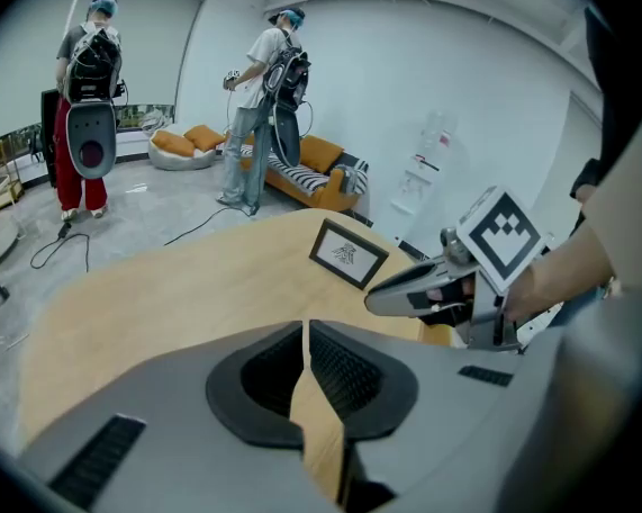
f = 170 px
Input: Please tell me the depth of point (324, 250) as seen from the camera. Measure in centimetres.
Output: 38.7 cm.
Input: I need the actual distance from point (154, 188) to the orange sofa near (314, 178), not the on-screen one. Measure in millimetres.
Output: 1523 mm.
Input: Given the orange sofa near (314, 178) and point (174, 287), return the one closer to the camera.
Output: Point (174, 287).
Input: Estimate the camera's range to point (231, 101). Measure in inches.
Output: 71.1 in.
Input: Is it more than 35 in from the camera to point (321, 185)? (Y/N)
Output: Y.
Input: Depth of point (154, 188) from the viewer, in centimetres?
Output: 108.5 cm.
